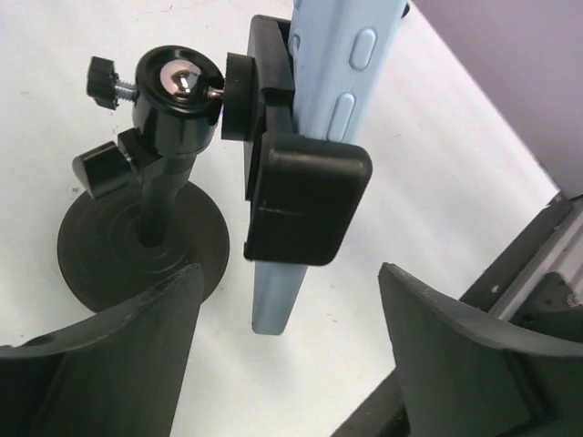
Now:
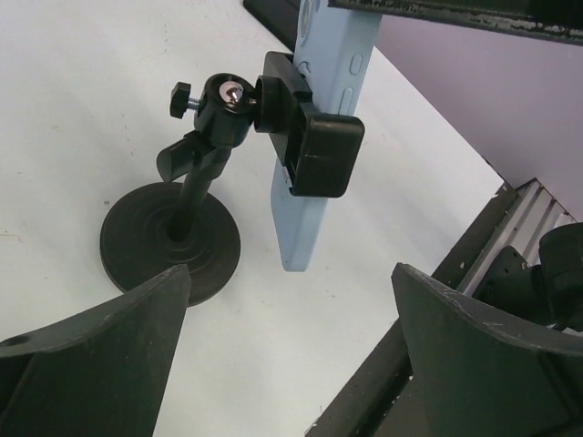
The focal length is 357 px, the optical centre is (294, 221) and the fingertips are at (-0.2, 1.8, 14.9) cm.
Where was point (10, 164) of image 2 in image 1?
out of view
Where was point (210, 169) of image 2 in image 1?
[166, 180]
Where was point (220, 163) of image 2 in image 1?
[178, 173]
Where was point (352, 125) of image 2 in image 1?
[346, 160]
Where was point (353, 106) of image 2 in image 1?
[355, 125]
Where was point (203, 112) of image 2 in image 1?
[137, 106]
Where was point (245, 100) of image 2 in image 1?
[202, 91]
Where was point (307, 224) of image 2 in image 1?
[276, 292]
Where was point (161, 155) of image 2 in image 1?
[75, 164]
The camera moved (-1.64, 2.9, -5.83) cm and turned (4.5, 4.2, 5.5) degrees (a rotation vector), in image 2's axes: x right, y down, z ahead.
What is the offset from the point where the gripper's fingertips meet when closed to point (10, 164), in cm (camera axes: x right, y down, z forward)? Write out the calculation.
Match in image 1: out of view, so can't triangulate
Estimated depth ≈ 28.0 cm
Right of the camera ≈ -22.6 cm
Down from the camera ≈ -4.5 cm
From the fingertips = (right, down, depth) - fingertips = (-22.6, -4.5, 28.0) - (-0.2, 1.8, 14.9) = (-22.4, -6.3, 13.1) cm
Between the fingers? no
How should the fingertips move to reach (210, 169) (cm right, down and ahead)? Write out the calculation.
Match in image 1: (166, 180)
Lens distortion: small
Corrected for the turn = (166, 180) rotated by (-4.5, -4.2, -5.5) degrees = (134, 221)
Shift in x = 134 - 210 = -76 px
Pixels from centre = 134 - 294 = -160 px
Depth = (focal length × move right - pixels from centre × move ahead) / shift = (357 × (-1.64) - (-160) × (-5.83)) / (-76) = (-585.48 - 932.8) / (-76) = -1518.28 / (-76) = 20.0 cm
Right of the camera = (x - centre x) × depth / focal length = (210 - 294) × 20.0 / 357 = -4.7 cm
Down from the camera = (y - centre y) × depth / focal length = (169 - 221) × 20.0 / 357 = -2.9 cm
From the fingertips = (right, down, depth) - fingertips = (-4.7, -2.9, 20.0) - (-0.2, 1.8, 14.9) = (-4.5, -4.7, 5.1) cm
Between the fingers? no
